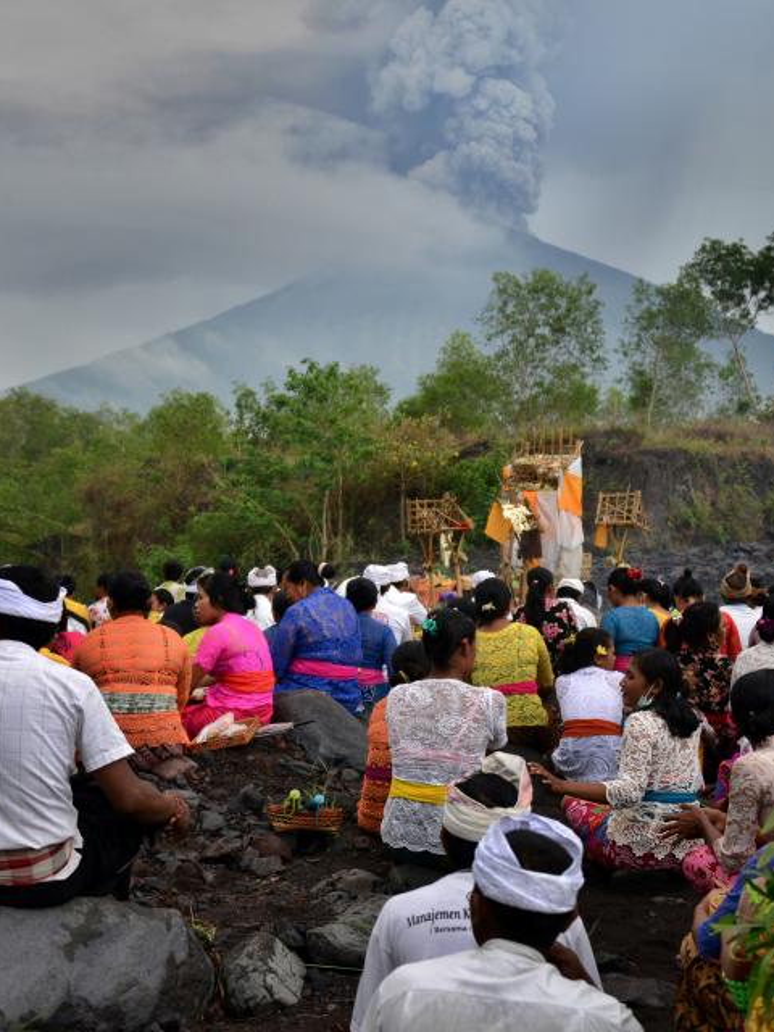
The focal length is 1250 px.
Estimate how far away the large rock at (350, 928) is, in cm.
494.1
